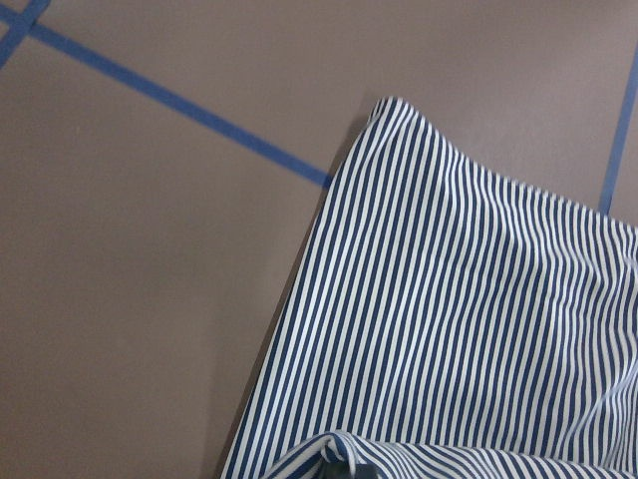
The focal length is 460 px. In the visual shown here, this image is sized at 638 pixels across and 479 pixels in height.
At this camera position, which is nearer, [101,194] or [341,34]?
[101,194]

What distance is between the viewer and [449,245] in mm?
300

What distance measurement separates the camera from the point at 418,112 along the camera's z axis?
1.049ft

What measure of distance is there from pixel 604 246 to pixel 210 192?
0.264 m

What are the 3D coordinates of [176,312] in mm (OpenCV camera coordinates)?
(-81, 40, 263)

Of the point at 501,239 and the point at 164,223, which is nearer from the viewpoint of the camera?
the point at 164,223

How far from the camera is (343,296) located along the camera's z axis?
0.920 ft

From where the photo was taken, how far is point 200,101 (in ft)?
0.957

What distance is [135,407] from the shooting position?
24.8 centimetres

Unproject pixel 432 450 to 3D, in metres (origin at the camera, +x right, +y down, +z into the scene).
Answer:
(0.058, 0.107, 0.239)

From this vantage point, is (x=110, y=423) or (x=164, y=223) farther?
(x=164, y=223)

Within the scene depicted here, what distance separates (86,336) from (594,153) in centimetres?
36.2

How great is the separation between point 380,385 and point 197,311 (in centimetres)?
11.5

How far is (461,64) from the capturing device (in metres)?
0.336

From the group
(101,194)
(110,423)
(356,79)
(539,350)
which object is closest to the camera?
(110,423)

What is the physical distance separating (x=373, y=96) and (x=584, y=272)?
185mm

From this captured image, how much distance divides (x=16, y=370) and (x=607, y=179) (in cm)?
39.8

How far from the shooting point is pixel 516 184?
318 mm

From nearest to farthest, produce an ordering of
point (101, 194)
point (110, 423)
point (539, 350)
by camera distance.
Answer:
point (110, 423) → point (101, 194) → point (539, 350)

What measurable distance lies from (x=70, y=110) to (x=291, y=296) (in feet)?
0.562

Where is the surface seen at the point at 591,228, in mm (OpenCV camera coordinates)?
(187, -10, 318)

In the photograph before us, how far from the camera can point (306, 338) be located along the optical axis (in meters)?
0.272

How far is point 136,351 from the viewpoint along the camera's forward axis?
255 millimetres
